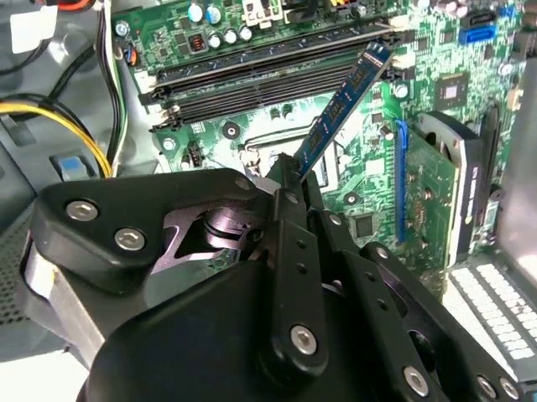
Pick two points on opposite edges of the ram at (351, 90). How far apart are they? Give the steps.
Real size ≈ 6.2 cm
Edge pixels: (298, 161), (385, 46)
Apparent size = √((385 - 298)² + (161 - 46)²) = 144 px
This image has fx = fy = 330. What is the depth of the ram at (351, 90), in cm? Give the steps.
Distance = focal length × real size / apparent size = 330 × 6.2 / 144 = 14.2 cm
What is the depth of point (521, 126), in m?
0.228
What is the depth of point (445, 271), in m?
0.207
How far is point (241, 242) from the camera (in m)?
0.117
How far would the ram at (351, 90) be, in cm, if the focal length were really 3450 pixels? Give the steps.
Distance = focal length × real size / apparent size = 3450 × 6.2 / 144 = 148.5 cm
